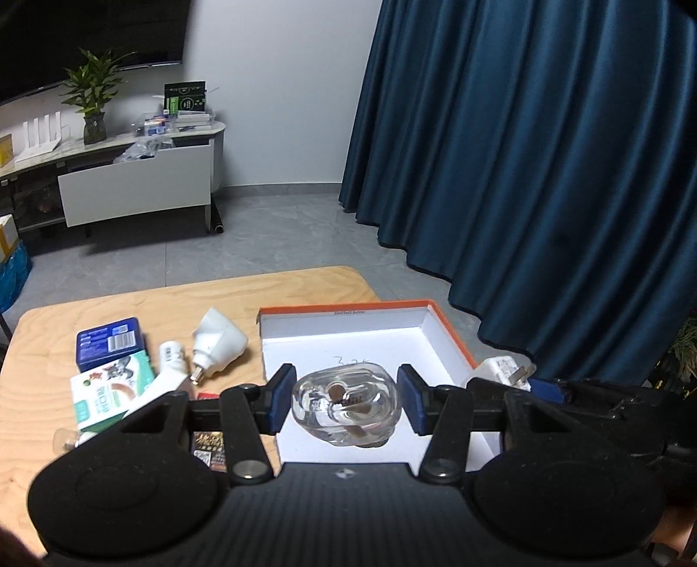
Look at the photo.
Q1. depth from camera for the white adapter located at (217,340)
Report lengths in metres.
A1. 0.305

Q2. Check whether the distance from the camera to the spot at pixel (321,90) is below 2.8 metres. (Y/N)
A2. Y

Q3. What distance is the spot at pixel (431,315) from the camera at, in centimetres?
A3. 41.5

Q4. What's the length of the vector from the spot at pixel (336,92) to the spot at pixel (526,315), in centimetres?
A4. 132.3

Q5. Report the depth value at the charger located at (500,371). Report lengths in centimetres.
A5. 18.5

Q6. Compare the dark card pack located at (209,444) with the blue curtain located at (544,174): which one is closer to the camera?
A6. dark card pack

